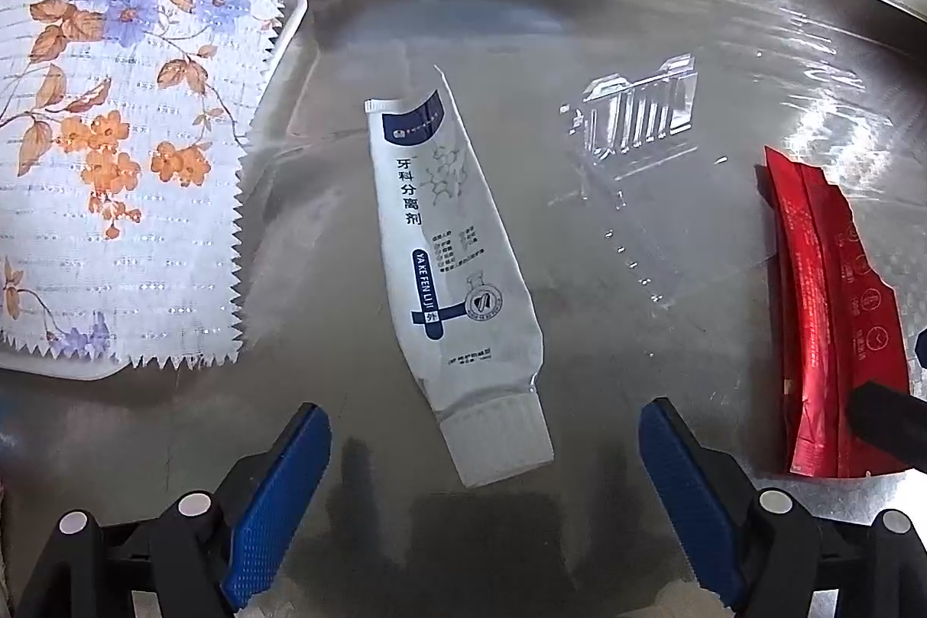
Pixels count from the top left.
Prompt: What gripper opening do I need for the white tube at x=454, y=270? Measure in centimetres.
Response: Roughly 4.0 centimetres

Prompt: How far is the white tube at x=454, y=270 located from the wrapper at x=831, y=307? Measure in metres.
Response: Roughly 0.138 metres

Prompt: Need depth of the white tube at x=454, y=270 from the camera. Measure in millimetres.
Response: Roughly 146 millimetres

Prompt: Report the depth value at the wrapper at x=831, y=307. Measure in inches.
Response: Roughly 5.5 inches

